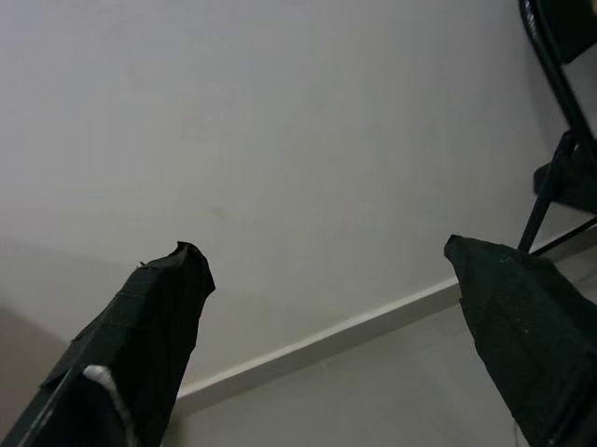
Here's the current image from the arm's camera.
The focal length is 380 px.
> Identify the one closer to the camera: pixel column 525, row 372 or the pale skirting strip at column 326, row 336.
Pixel column 525, row 372
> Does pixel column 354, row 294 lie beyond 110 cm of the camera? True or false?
False
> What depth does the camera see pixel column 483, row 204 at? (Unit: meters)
0.828 m
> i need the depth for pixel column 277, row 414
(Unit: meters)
0.816 m
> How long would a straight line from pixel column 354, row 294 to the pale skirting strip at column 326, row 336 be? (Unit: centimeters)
13.9 cm
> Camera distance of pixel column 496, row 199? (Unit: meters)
0.829 m
